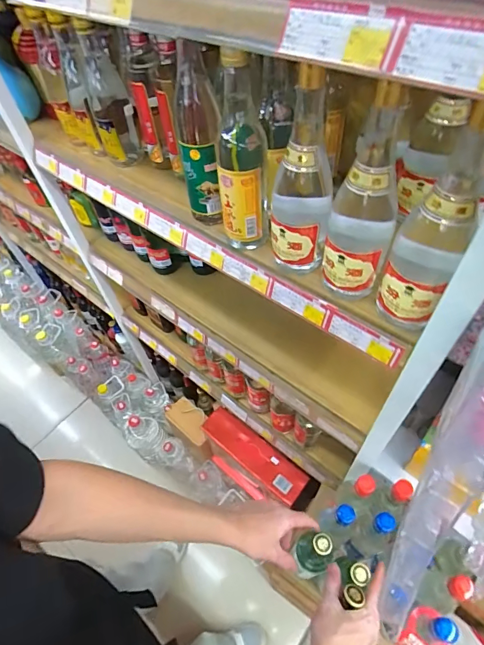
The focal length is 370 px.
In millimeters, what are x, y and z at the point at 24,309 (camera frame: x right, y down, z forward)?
(-1037, -60, 1765)

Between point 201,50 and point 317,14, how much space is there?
13.81 inches

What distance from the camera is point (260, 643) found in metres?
1.228

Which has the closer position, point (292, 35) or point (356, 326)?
point (292, 35)

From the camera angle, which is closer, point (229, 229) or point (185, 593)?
point (229, 229)

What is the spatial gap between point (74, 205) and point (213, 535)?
94.0 cm

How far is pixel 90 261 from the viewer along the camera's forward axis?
1046 millimetres

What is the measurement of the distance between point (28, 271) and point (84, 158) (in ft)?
4.670

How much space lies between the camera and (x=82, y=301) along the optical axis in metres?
1.804

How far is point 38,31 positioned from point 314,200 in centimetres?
69.6

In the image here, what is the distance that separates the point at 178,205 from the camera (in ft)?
2.106

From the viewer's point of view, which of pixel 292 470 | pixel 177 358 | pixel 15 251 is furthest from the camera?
pixel 15 251

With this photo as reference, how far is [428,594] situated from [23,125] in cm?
118.1

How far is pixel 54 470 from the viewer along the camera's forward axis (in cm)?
39.3

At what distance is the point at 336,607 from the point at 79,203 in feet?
3.523

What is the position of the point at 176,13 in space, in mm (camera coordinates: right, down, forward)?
(-61, -286, 343)

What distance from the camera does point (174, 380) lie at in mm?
1539

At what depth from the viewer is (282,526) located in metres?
0.570

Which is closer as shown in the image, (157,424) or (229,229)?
(229,229)

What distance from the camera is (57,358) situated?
1.716 meters

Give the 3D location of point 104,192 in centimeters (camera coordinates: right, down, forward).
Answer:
(-26.1, -24.6, 70.1)

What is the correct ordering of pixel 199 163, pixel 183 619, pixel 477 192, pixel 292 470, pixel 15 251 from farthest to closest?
pixel 15 251 > pixel 183 619 > pixel 292 470 > pixel 199 163 > pixel 477 192

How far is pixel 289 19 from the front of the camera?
0.278 meters
